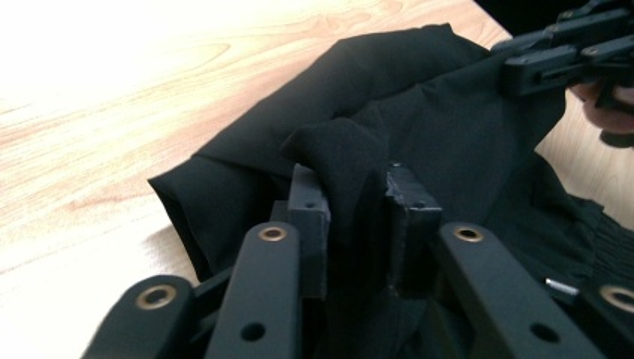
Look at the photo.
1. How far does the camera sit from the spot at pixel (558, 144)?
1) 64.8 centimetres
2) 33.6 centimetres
2
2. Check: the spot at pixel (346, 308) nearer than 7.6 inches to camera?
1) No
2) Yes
2
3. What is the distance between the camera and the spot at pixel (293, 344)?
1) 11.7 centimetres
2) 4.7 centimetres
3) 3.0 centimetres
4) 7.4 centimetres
2
